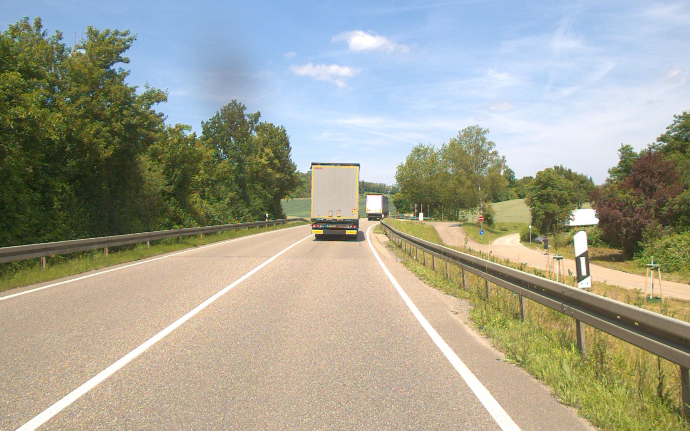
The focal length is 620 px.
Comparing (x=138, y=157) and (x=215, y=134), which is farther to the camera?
(x=215, y=134)

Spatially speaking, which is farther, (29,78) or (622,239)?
(622,239)

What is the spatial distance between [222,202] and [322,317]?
3835 cm

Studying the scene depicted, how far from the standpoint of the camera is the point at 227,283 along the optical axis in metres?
13.5

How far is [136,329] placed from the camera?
26.4ft

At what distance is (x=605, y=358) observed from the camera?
5519mm

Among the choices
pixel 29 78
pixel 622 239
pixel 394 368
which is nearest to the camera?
pixel 394 368

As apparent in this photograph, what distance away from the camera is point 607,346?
20.5 feet

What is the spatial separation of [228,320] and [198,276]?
618 cm

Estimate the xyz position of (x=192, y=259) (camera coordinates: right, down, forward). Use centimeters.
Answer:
(-493, 135, 2013)

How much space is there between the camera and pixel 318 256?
851 inches

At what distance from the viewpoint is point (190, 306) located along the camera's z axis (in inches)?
396

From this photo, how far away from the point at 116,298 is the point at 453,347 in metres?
6.46

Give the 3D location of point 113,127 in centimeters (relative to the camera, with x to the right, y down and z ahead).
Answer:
(-880, -320, 2356)

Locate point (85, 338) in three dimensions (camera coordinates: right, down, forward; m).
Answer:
(-3.15, 1.43, 7.55)

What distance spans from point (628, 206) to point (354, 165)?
3115 cm

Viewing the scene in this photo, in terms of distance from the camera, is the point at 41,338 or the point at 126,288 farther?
the point at 126,288

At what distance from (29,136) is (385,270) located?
11.3 m

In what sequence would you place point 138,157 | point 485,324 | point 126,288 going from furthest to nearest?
point 138,157 → point 126,288 → point 485,324

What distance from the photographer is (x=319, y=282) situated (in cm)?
1373

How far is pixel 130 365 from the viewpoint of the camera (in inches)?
241

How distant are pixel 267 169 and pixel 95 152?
3953cm

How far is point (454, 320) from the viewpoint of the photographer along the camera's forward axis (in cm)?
903
